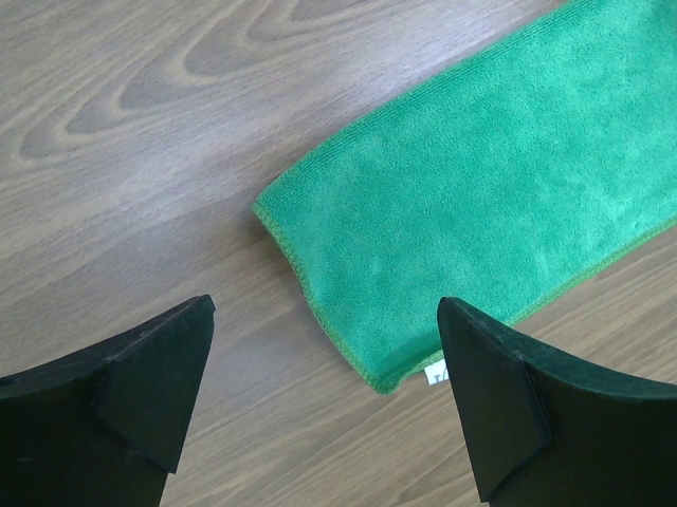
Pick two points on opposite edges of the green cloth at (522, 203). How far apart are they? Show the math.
True size ≈ 14.9 cm
Opposite edges: (445, 72), (571, 286)
Size in the image = √((571 - 445)² + (286 - 72)²) = 248 px
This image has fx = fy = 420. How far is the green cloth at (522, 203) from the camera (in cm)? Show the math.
Distance from the camera = focal length × true size / size in the image = 420 × 14.9 / 248 = 25.2 cm
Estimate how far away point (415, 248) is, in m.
0.231
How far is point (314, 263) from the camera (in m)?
0.222
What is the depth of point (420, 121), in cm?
21.8
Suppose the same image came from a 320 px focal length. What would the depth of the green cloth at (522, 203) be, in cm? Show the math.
Distance from the camera = focal length × true size / size in the image = 320 × 14.9 / 248 = 19.2 cm
